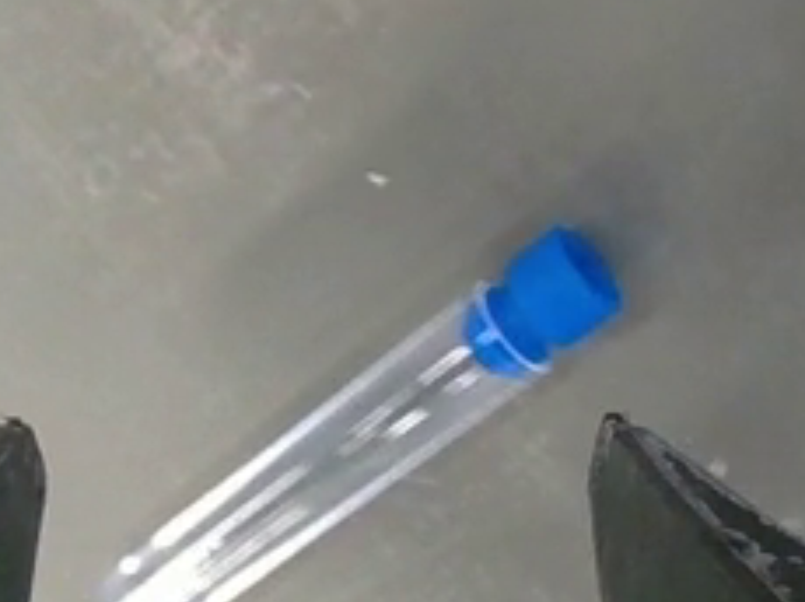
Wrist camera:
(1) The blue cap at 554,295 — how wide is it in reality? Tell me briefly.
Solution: Approximately 12 millimeters.
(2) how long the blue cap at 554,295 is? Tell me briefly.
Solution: Roughly 19 millimeters at its longest.
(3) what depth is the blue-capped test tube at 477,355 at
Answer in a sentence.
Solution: It's 167 millimeters away.
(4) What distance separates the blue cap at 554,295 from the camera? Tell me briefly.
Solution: Approximately 161 millimeters.
